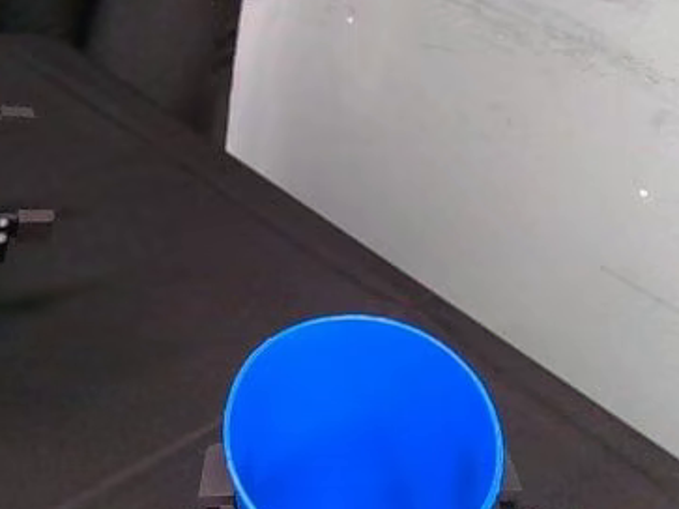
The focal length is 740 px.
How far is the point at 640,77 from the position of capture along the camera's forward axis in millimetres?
668

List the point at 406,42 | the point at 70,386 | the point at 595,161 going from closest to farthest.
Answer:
the point at 70,386, the point at 595,161, the point at 406,42

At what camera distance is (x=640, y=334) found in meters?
0.732

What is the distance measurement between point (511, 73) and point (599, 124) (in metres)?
0.106

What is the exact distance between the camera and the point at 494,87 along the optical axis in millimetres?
774

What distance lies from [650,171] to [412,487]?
1.900 feet

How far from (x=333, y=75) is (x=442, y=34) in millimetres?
175

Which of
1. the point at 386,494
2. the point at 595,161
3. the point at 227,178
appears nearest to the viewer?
the point at 386,494

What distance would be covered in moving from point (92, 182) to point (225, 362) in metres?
0.226

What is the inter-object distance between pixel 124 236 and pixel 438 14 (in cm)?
44.7

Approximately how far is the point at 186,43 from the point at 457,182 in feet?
1.202

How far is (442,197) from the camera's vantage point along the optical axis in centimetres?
85.7

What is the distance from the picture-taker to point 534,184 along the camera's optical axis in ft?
2.528

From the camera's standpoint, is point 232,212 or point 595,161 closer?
point 232,212

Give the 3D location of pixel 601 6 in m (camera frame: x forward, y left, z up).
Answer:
(0.678, -0.239, 0.227)

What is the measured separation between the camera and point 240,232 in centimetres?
57.4

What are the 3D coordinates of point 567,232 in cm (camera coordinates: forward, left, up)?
(75.9, -23.2, 2.2)

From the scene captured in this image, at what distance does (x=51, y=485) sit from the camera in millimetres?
354

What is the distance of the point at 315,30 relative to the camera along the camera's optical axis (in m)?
0.933

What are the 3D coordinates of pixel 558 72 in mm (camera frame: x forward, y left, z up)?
(722, -212, 178)

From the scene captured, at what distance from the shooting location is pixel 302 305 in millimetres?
515

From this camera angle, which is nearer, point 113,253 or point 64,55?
point 113,253

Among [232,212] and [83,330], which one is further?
[232,212]
